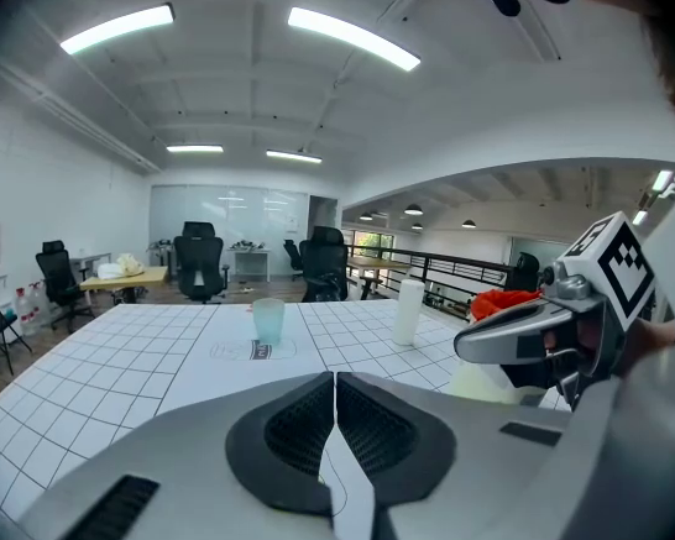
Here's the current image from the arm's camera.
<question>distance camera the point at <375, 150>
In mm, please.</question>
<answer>3709</answer>
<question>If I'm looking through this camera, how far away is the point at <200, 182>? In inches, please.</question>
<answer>145.8</answer>
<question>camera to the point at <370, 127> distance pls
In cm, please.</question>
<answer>347.1</answer>
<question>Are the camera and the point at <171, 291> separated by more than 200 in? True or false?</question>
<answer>False.</answer>
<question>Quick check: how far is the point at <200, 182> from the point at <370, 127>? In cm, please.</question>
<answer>407.6</answer>
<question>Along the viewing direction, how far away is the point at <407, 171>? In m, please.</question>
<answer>2.967</answer>
